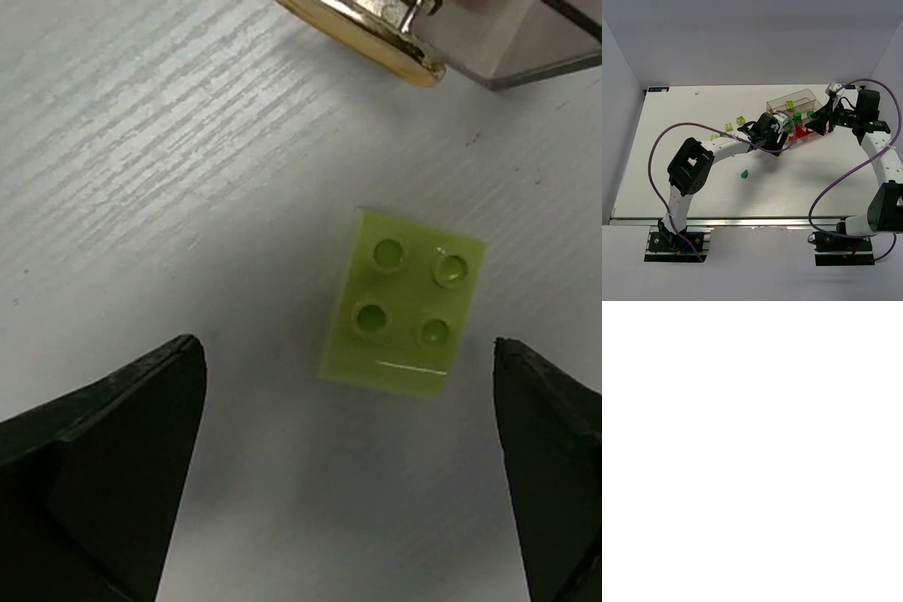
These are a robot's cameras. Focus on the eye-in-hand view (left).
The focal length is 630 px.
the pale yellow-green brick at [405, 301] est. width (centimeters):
3.3
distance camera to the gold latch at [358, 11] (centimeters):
11.3
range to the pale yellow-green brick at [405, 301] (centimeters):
15.2
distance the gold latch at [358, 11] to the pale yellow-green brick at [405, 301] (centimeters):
6.7
